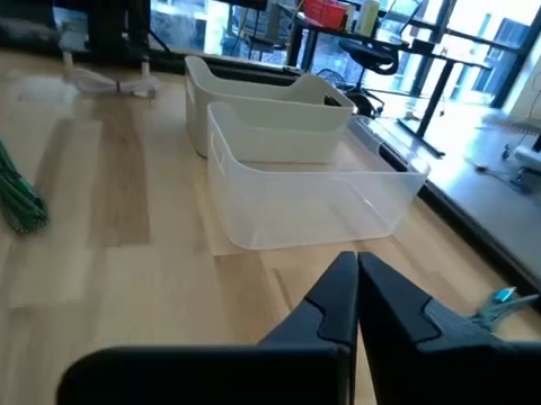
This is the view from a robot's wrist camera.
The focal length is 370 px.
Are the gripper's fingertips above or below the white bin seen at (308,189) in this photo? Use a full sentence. The gripper's fingertips appear below the white bin seen at (308,189) in the photo.
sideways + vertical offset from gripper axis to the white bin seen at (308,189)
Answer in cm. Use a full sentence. The alignment correction needed for the white bin seen at (308,189) in the end effector's frame is 2.5 cm to the left and 3.5 cm down.
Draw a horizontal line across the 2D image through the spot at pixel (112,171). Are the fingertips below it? Yes.
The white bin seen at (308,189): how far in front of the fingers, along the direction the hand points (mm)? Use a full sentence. Projected onto the approach axis, the distance from the fingertips to the white bin seen at (308,189) comes to 178 mm.
